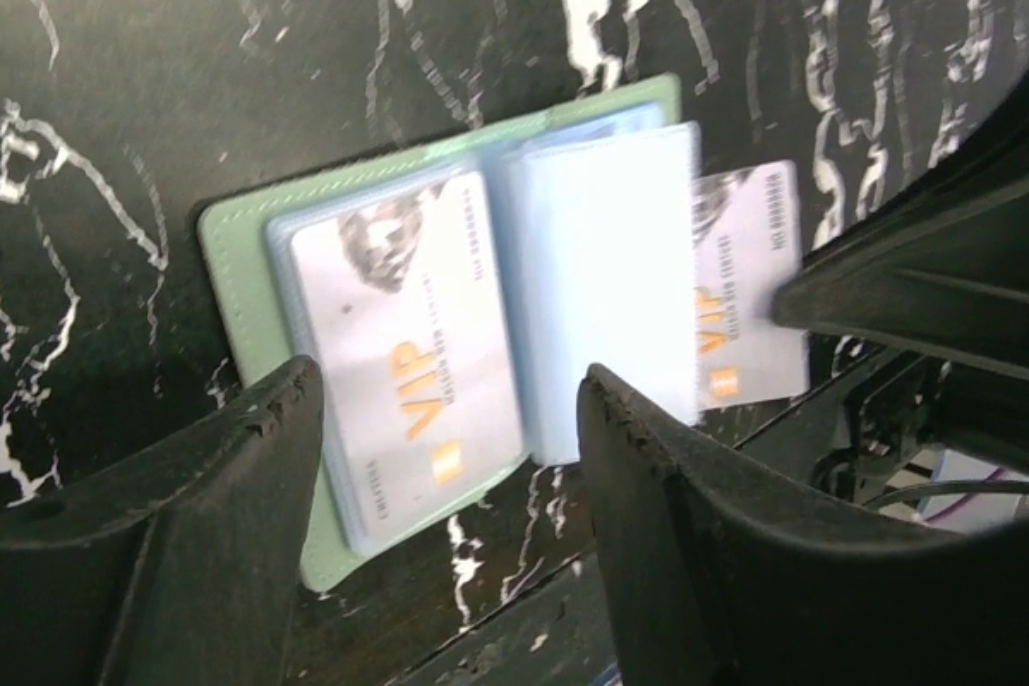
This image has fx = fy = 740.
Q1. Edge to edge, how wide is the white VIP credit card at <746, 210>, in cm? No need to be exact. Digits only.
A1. 3

